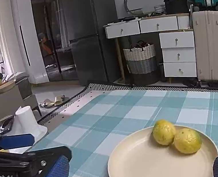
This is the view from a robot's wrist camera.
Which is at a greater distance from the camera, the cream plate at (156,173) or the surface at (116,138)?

the surface at (116,138)

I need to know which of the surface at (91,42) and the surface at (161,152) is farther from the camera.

the surface at (91,42)

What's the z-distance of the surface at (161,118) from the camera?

0.453 metres

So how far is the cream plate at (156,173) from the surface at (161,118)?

0.195 metres

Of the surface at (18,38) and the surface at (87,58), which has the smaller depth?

the surface at (87,58)

